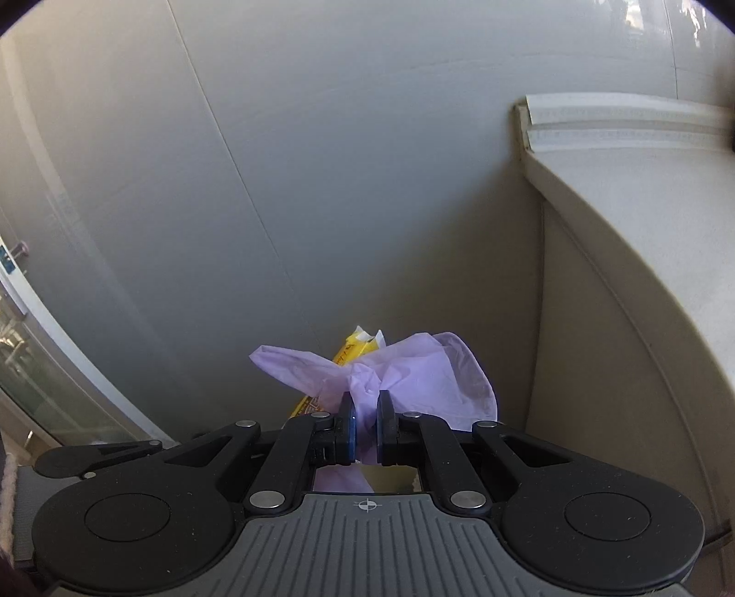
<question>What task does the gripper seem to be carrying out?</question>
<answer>Picking up crumpled litter</answer>
<question>What's the z-distance of point (x=166, y=195) from the camera?</question>
<answer>15.9 in</answer>
<question>In this image, which is closer: point (x=282, y=409) or point (x=488, y=314)?</question>
<answer>Point (x=488, y=314)</answer>
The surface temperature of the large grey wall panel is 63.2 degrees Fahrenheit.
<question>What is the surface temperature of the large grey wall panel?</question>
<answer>63.2 degrees Fahrenheit</answer>
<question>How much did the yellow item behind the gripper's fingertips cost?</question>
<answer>The photo can't tell us what the yellow item cost.</answer>
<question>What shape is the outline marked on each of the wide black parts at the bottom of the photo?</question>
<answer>Oval</answer>
<question>Which object, point (x=261, y=201) or the spot near (x=404, y=372), has more distance to the camera?</question>
<answer>Point (x=261, y=201)</answer>
<question>From the camera's point of view, is point (x=487, y=58) or point (x=118, y=190) farther away?</question>
<answer>Point (x=118, y=190)</answer>
